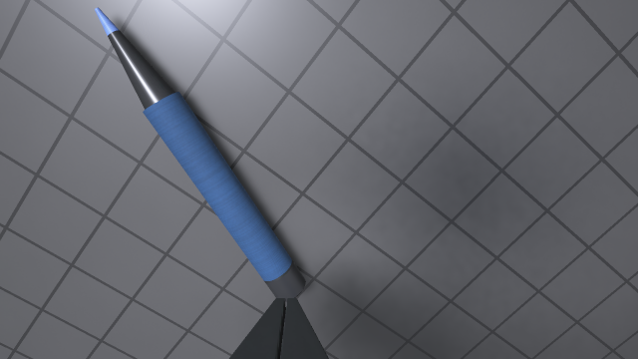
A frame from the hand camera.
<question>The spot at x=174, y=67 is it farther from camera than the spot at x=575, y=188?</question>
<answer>Nope</answer>
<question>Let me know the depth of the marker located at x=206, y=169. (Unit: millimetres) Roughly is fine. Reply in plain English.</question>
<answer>Roughly 136mm.</answer>
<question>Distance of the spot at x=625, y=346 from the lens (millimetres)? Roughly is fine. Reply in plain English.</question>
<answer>It's about 190mm away.</answer>
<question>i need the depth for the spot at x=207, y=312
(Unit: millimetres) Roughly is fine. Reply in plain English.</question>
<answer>It's about 175mm away.</answer>
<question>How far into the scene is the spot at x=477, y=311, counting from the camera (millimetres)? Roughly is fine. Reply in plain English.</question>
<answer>Around 179mm.</answer>
